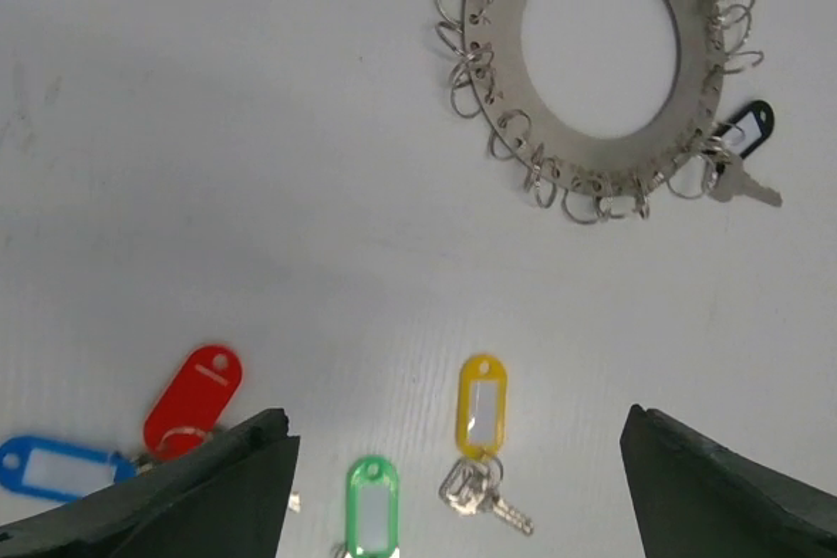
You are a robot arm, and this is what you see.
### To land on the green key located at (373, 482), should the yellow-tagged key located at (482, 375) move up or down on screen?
Down

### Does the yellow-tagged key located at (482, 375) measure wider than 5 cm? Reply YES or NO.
NO

